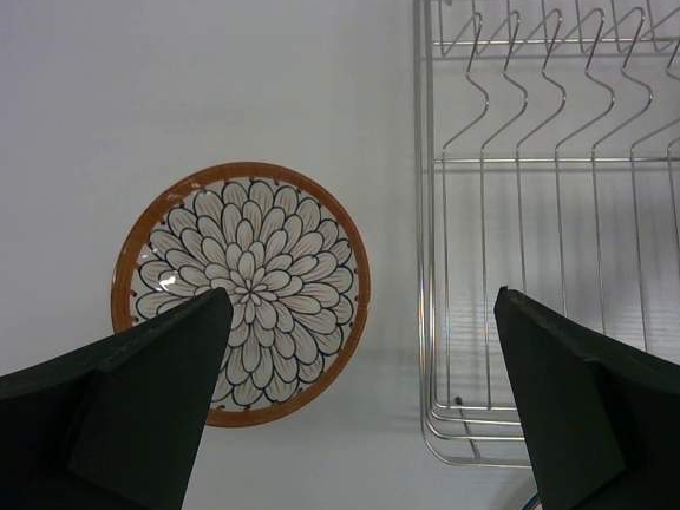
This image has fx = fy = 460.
### Which of the dish rack located at <584, 132> and the glossy petal plate located at <254, 230> has the smaller distance to the fingertips?
A) the glossy petal plate
B) the dish rack
A

